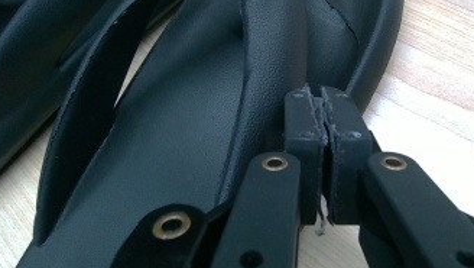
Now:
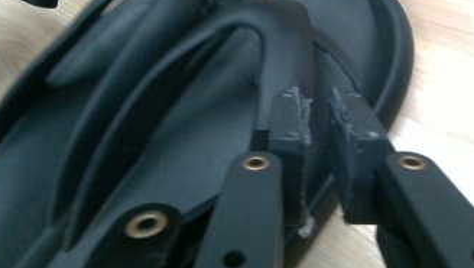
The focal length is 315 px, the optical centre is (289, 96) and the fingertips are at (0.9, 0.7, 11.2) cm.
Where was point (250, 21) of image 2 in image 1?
out of view
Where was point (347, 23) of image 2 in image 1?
out of view
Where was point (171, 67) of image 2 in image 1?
[132, 11]
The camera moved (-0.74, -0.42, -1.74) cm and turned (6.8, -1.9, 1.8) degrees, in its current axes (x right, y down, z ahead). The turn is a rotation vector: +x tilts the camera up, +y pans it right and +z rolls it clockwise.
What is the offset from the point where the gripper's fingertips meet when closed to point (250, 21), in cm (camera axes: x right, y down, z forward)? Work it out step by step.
Same point in image 1: out of view, so can't triangulate
Depth ~ 14.3 cm
Right of the camera = (x - centre x) * depth / focal length = (250 - 289) * 14.3 / 315 = -1.8 cm
Down from the camera = (y - centre y) * depth / focal length = (21 - 96) * 14.3 / 315 = -3.4 cm
From the fingertips = (right, down, depth) - fingertips = (-1.8, -3.4, 14.3) - (0.9, 0.7, 11.2) = (-2.7, -4.1, 3.1) cm
Between the fingers? no
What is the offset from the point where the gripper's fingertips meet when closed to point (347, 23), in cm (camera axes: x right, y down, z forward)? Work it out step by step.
Same point in image 1: out of view, so can't triangulate
Depth ~ 18.3 cm
Right of the camera = (x - centre x) * depth / focal length = (347 - 289) * 18.3 / 315 = 3.4 cm
Down from the camera = (y - centre y) * depth / focal length = (23 - 96) * 18.3 / 315 = -4.2 cm
From the fingertips = (right, down, depth) - fingertips = (3.4, -4.2, 18.3) - (0.9, 0.7, 11.2) = (2.5, -4.9, 7.1) cm
Between the fingers? no
